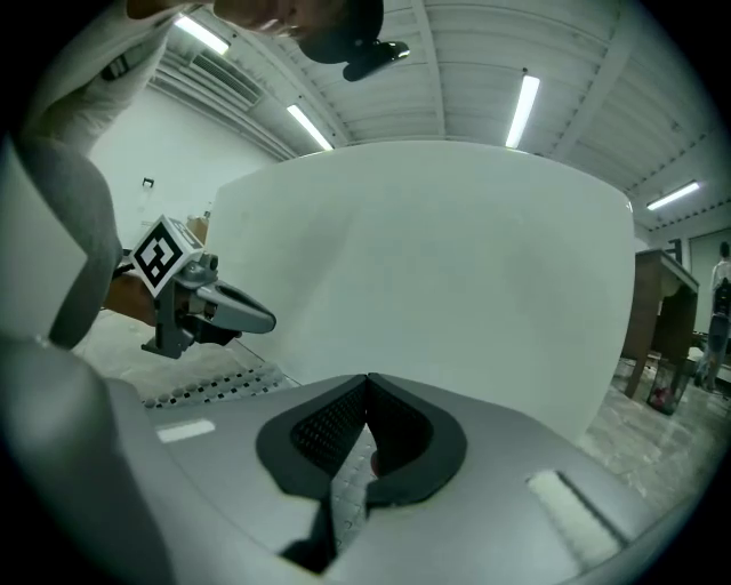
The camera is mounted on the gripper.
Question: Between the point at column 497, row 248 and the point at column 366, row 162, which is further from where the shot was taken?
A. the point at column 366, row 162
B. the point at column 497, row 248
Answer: A

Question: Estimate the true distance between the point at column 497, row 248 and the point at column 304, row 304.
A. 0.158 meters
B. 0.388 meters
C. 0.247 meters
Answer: B

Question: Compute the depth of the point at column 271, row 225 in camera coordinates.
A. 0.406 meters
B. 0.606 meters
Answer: A

